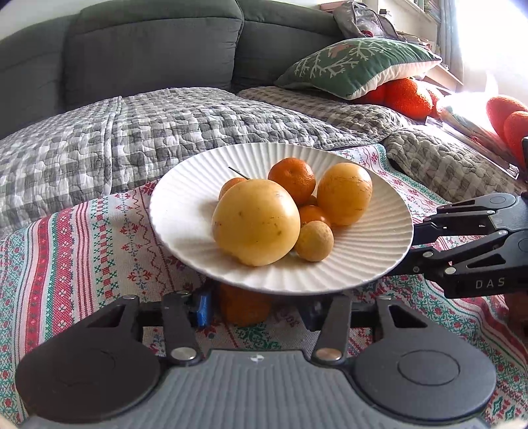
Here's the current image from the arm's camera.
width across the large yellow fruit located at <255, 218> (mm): 47
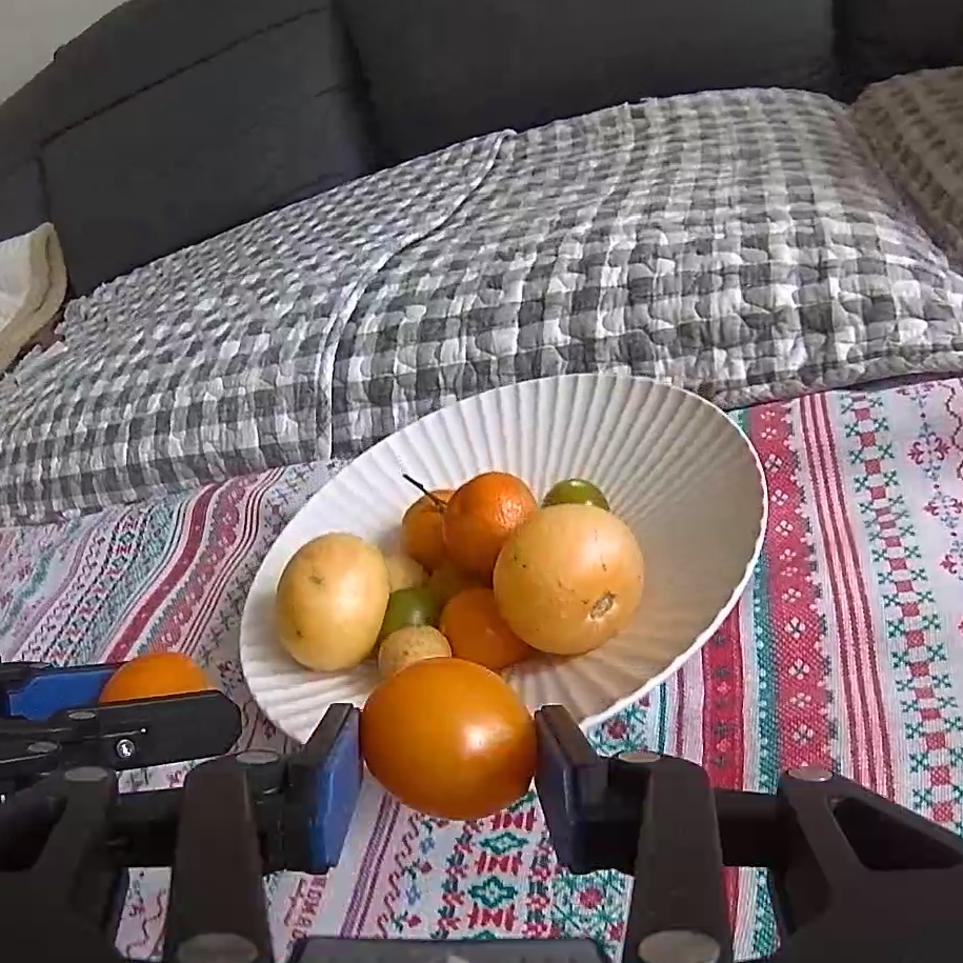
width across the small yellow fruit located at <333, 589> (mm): 40
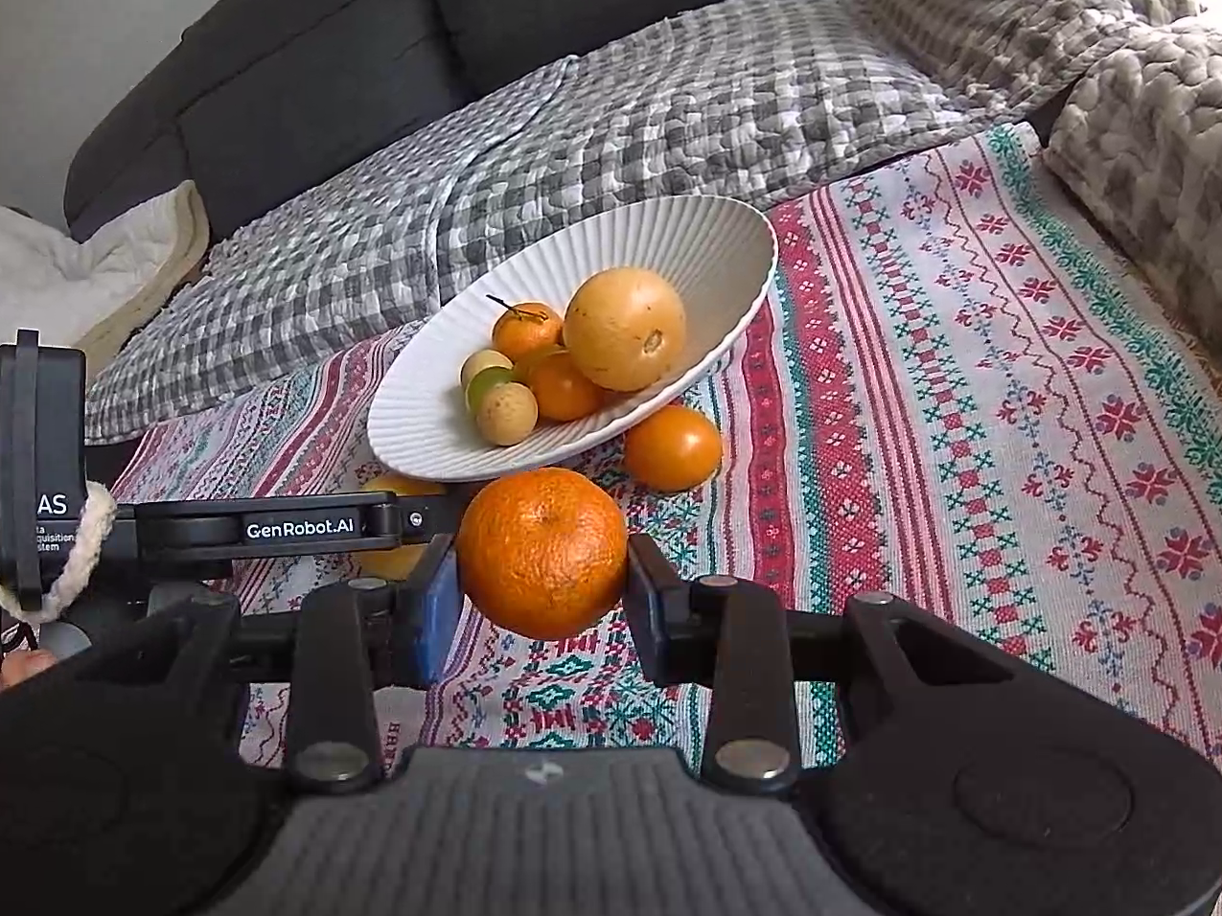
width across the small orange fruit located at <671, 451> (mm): 36
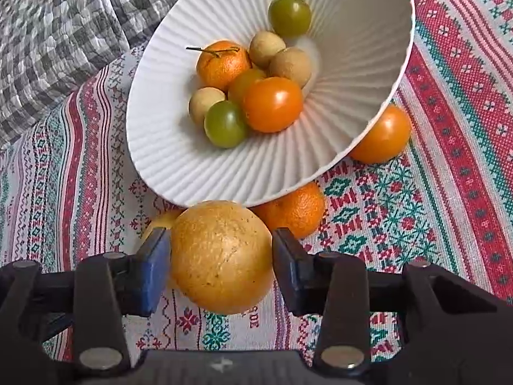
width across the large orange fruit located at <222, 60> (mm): 35
